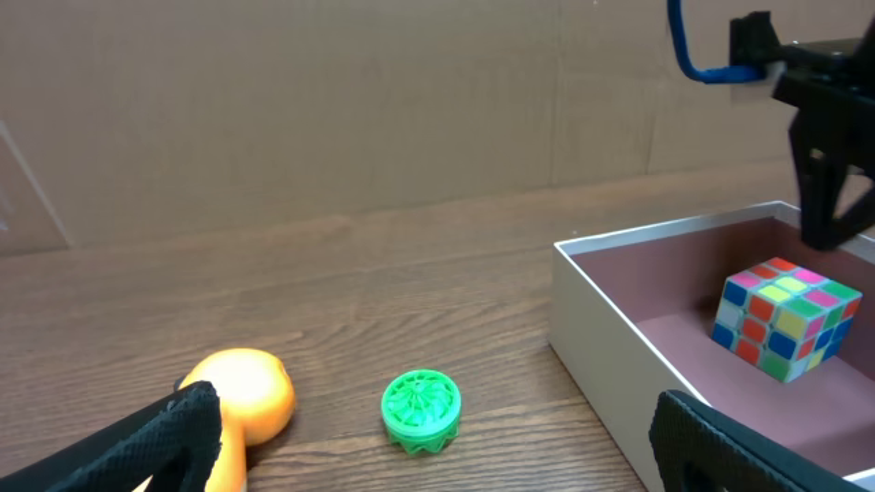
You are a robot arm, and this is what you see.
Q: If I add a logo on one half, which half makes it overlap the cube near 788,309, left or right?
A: Right.
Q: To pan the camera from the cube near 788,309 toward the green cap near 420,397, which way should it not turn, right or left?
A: Right.
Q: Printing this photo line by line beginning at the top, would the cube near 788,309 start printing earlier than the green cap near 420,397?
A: Yes.
